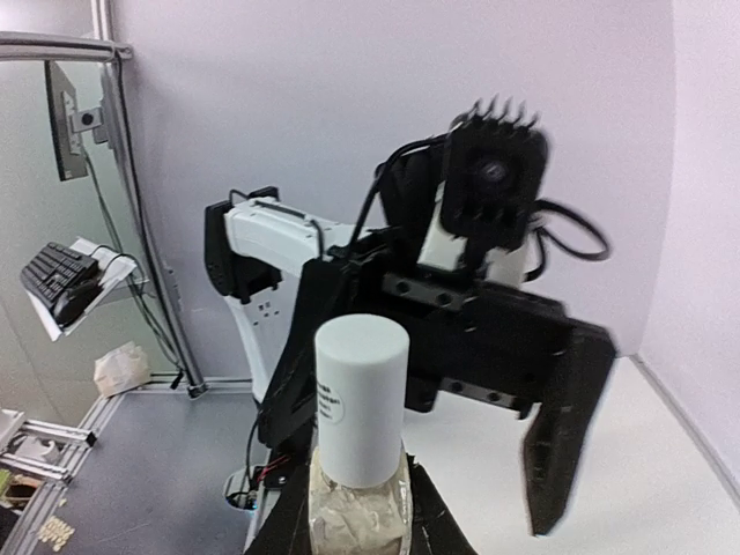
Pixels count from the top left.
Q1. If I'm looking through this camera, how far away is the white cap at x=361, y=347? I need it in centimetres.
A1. I'd estimate 6.5 cm.

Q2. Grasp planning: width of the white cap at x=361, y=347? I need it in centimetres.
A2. The white cap at x=361, y=347: about 1.6 cm.

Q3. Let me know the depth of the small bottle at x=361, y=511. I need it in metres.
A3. Around 0.067 m.

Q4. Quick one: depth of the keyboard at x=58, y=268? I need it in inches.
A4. About 26.5 in.

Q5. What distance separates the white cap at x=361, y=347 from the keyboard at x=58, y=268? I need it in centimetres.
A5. About 88.4 cm, straight-line.

